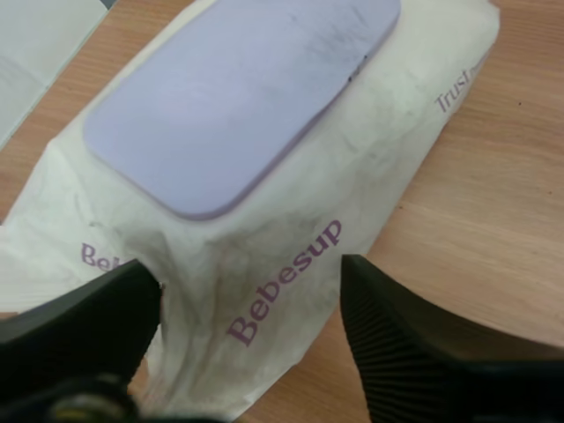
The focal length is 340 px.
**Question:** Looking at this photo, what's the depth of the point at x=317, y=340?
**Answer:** ~151 mm

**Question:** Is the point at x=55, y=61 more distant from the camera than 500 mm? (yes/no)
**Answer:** no

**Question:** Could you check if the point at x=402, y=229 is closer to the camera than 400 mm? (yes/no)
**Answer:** yes

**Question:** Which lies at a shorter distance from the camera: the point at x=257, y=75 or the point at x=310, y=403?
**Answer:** the point at x=257, y=75

